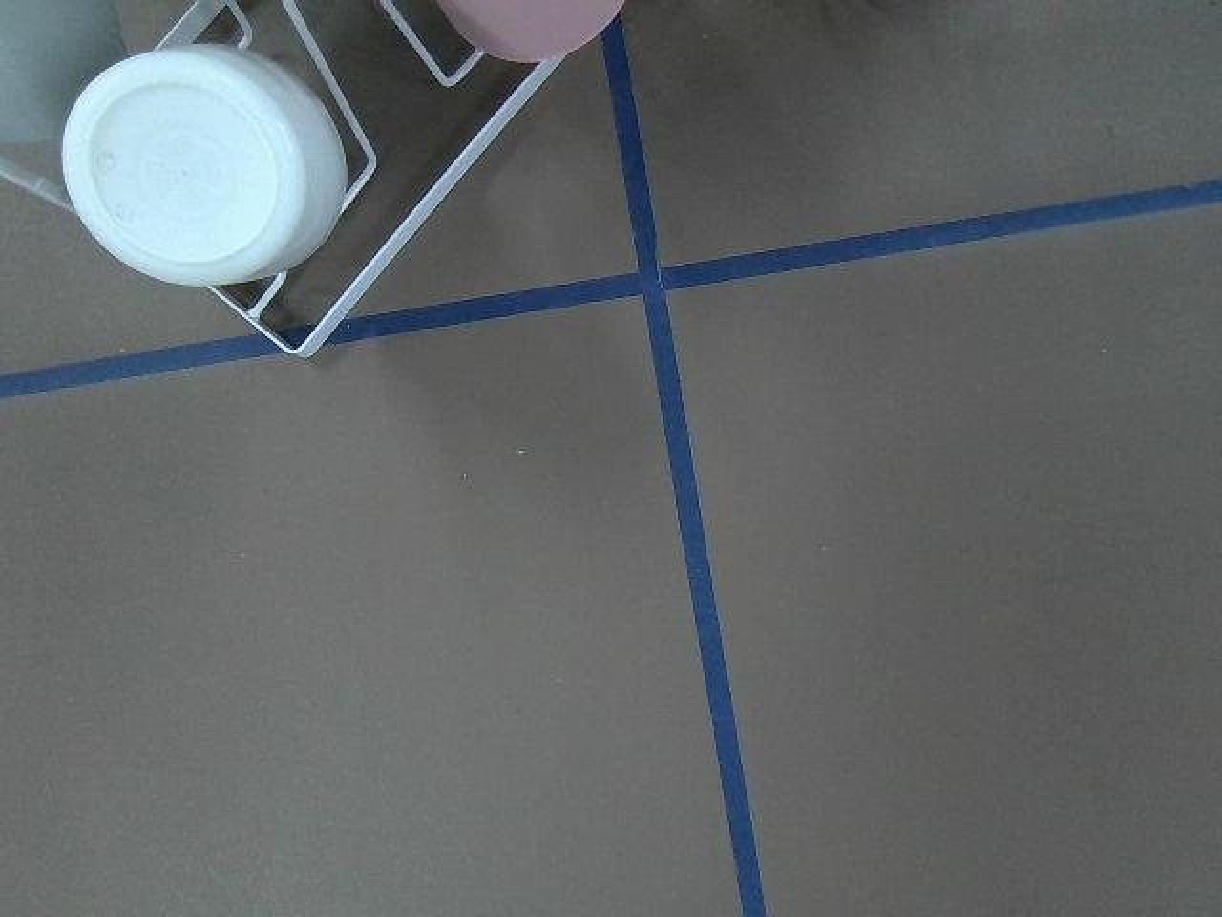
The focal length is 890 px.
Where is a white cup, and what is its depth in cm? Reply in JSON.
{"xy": [205, 172], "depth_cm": 22.2}
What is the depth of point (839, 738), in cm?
37.6
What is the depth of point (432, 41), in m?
0.375
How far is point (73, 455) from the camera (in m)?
0.379
